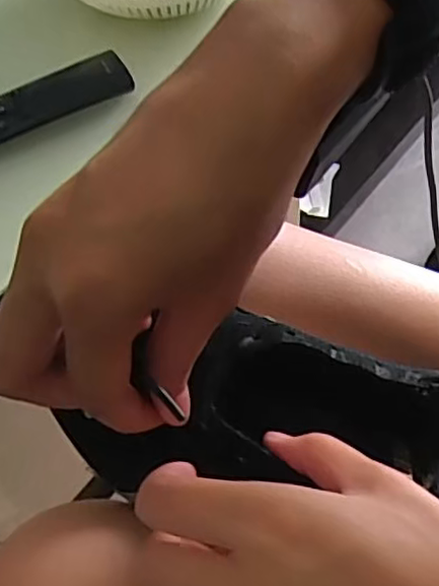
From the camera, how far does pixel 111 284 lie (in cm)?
18.0

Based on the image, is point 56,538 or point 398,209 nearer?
point 56,538

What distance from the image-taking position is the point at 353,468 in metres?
0.222

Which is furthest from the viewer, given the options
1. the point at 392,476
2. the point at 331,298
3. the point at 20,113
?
the point at 20,113

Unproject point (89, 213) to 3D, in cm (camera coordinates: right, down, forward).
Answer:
(-3.4, -2.1, 17.8)

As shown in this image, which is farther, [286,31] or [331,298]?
[331,298]

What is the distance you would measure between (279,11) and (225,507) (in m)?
0.147

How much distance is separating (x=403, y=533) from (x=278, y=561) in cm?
3.6

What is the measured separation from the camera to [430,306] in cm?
33.4

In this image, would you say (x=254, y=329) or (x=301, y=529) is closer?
(x=301, y=529)

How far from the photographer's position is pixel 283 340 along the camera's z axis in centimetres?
27.3

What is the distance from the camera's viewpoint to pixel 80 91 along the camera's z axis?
441mm

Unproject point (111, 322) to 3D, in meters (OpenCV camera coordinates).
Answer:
(-0.030, 0.008, 0.188)

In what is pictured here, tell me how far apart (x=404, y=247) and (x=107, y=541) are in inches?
28.86

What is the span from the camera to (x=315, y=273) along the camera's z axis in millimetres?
327

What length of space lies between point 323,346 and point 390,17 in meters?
0.133

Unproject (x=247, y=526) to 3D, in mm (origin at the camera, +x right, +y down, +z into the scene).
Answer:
(8, 67, 192)

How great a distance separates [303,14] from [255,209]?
58 mm

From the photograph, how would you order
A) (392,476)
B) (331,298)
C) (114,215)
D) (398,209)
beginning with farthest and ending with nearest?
(398,209)
(331,298)
(392,476)
(114,215)

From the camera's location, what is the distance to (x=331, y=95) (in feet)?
0.614

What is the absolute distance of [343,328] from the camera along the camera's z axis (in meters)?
0.326

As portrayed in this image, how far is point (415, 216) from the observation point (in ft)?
3.071

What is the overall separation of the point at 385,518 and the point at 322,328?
0.467ft
